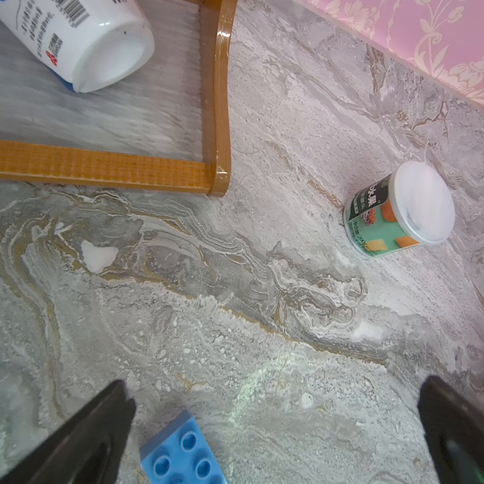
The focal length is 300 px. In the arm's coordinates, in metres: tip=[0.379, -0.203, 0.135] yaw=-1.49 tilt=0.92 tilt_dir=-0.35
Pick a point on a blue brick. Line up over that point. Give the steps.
Blue brick: pixel (178, 460)
Going straight down, the gripper lands at: (189, 363)
Offset right in the picture ≈ -0.007 m
Offset up in the picture ≈ -0.045 m
Picture right, in the arm's axes = (cos(yaw), sin(yaw)) = (cos(-1.49), sin(-1.49)) = (0.081, -0.997)
Picture up, in the arm's axes = (-sin(yaw), cos(yaw)) = (0.997, 0.081)
Move = offset right × picture right + offset up × picture up = -0.007 × (0.081, -0.997) + (-0.045) × (0.997, 0.081) = (-0.045, 0.003) m
Target = tip + move = (0.379, -0.203) + (-0.045, 0.003) = (0.334, -0.200) m
Distance to move = √((-0.045)² + 0.003²) = 0.045 m
Lined up before the move (within 0.02 m)? 0.045 ≥ 0.02, so no
